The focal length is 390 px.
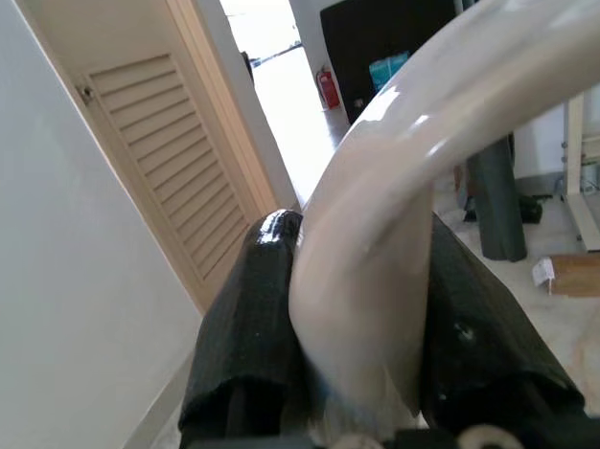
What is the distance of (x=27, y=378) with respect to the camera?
838 millimetres

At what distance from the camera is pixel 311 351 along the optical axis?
6.1 cm

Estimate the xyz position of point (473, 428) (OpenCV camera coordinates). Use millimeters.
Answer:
(33, 39, 74)

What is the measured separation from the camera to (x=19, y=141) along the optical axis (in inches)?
34.40

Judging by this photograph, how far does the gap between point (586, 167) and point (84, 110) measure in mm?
1508

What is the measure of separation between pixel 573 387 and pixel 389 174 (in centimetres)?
5.8

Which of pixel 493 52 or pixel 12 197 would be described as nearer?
pixel 493 52

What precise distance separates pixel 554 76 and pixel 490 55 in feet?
0.038

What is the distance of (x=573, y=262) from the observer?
0.995 m

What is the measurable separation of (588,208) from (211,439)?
1461 mm

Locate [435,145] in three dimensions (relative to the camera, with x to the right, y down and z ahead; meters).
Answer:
(0.024, -0.014, 0.069)

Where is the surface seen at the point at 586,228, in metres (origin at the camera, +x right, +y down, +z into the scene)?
(0.810, 0.011, 1.094)

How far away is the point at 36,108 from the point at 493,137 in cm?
110.1

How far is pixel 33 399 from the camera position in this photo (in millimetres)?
841

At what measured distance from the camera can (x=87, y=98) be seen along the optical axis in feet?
3.548

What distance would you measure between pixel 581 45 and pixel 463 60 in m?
0.017

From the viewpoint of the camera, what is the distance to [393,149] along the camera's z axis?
2.82 inches

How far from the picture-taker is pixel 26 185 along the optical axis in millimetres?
876

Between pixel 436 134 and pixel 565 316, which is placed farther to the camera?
pixel 565 316

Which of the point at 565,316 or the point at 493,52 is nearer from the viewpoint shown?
the point at 493,52

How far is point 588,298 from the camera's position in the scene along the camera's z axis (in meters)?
0.990
